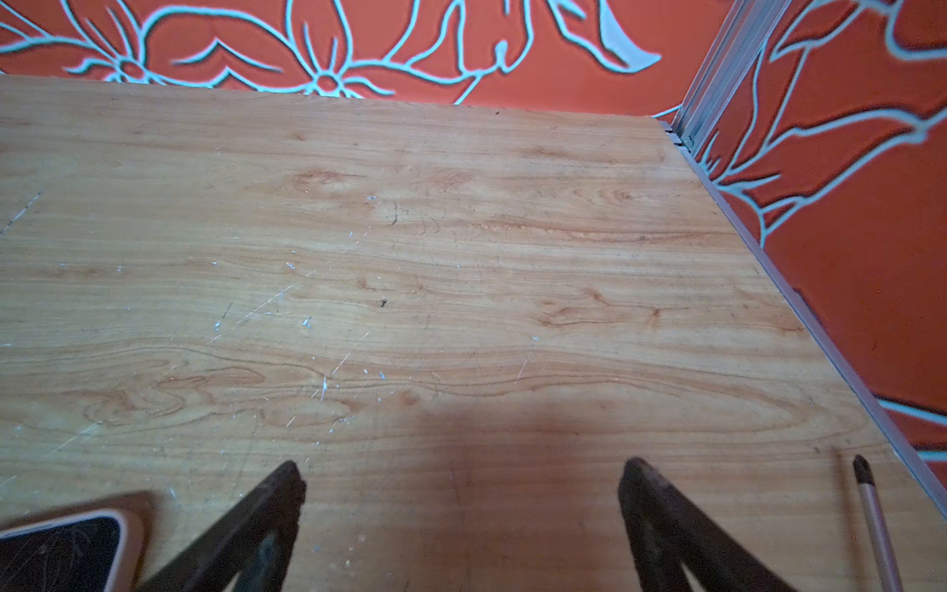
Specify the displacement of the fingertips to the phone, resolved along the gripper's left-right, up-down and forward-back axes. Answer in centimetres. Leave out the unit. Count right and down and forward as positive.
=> [-14.5, 5.3, 1.0]
